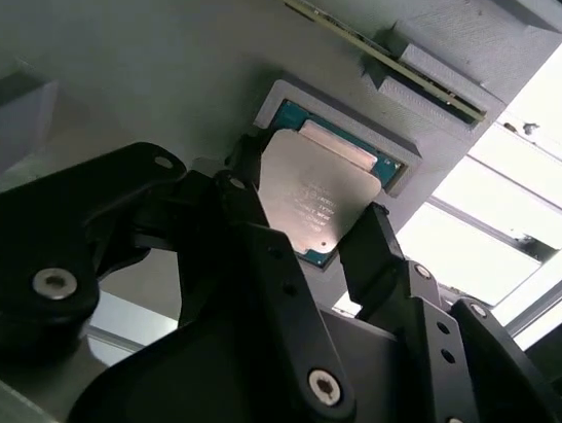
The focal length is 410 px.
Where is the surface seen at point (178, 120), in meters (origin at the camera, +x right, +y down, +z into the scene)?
(-0.038, -0.033, 0.149)

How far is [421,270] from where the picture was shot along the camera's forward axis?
0.12m

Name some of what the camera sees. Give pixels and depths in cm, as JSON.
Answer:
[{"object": "cpu", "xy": [315, 194], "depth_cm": 14.2}]

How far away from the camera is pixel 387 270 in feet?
0.41

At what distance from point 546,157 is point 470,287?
0.225 ft

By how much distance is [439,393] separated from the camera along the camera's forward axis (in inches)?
2.82

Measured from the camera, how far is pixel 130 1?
0.13 metres

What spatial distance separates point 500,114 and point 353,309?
0.11 m

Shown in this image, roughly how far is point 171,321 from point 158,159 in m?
0.14

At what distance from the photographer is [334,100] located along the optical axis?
0.455 feet

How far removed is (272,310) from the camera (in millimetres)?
71

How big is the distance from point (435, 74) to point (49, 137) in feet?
0.46

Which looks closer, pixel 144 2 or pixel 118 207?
pixel 118 207

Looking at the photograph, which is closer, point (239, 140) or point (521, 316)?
point (239, 140)

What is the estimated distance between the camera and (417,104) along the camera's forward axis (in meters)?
0.12

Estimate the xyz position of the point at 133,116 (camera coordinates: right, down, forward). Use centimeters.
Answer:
(-5.4, -3.5, 14.9)

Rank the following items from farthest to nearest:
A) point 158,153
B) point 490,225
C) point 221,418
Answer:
1. point 490,225
2. point 158,153
3. point 221,418

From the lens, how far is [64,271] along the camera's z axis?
0.06 meters
